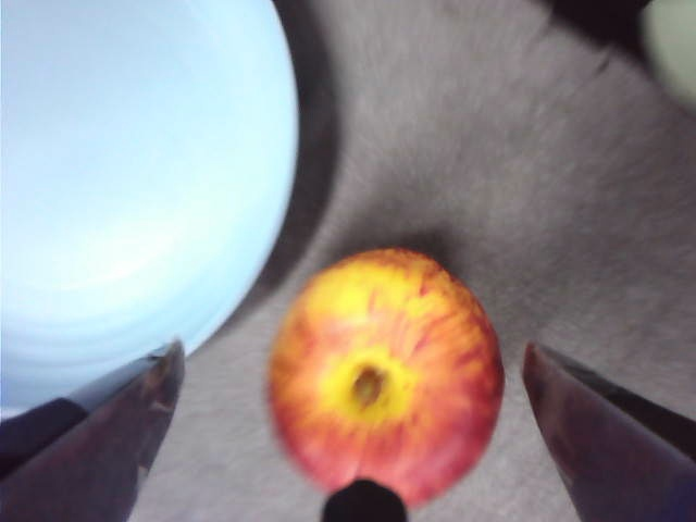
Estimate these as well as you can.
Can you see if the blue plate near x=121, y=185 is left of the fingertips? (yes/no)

yes

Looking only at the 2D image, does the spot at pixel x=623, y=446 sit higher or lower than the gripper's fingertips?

lower

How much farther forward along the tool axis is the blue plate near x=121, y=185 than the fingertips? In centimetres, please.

7.3 cm

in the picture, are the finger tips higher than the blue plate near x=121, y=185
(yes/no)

no

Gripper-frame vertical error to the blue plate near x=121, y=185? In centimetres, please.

up: 3.0 cm

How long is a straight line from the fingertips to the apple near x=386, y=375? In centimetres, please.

1.0 cm

